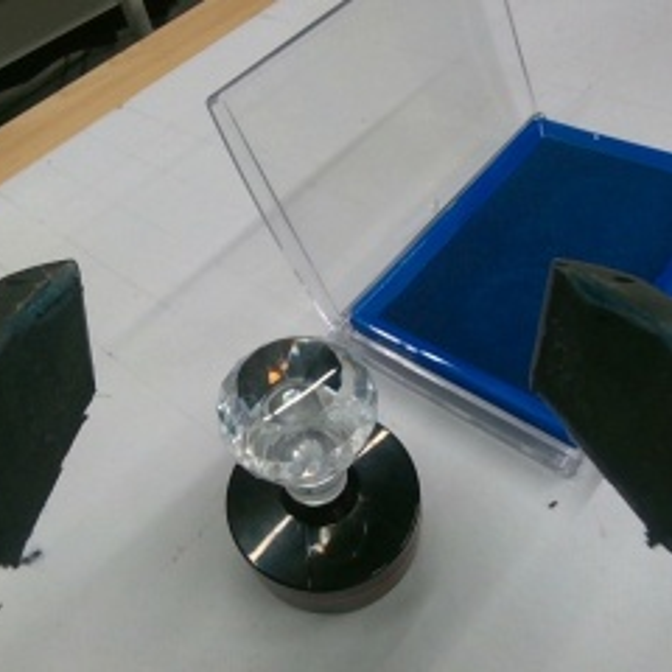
Is the faceted crystal knob located at (298, 404) more than 13 mm wide, edge to edge?
A. No
B. Yes
-> B.
From this vantage point, how far off is the faceted crystal knob located at (298, 404)?
A. 52 mm
B. 80 mm
C. 125 mm
D. 195 mm
-> C.
